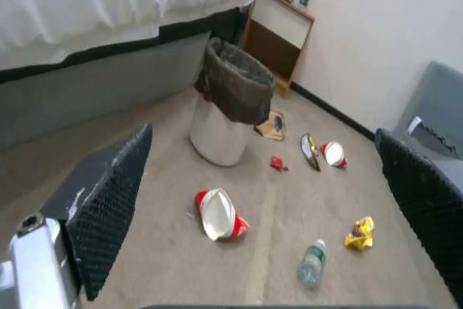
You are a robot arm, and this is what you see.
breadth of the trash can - 229 mm
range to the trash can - 781 mm
